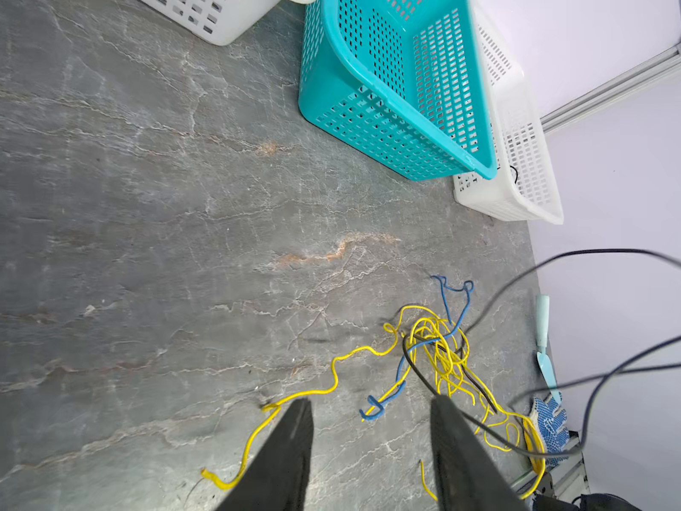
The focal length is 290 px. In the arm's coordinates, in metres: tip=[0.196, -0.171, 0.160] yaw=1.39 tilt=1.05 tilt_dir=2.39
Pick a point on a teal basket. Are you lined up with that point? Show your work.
Teal basket: pixel (430, 130)
Where the gripper would land if it went straight down: (213, 391)
Error right in the picture ~ 0.121 m
Error up in the picture ~ 0.206 m
Picture right, in the arm's axes = (cos(yaw), sin(yaw)) = (cos(1.39), sin(1.39)) = (0.180, 0.984)
Picture up, in the arm's axes = (-sin(yaw), cos(yaw)) = (-0.984, 0.180)
Move = error right * picture right + error up * picture up = 0.121 * (0.180, 0.984) + 0.206 * (-0.984, 0.180) = (-0.181, 0.156) m
Target = tip + move = (0.196, -0.171) + (-0.181, 0.156) = (0.015, -0.015) m
Distance to move = sqrt((-0.181)**2 + 0.156**2) = 0.239 m
Lined up (within 0.02 m)? 0.239 >= 0.02, so no
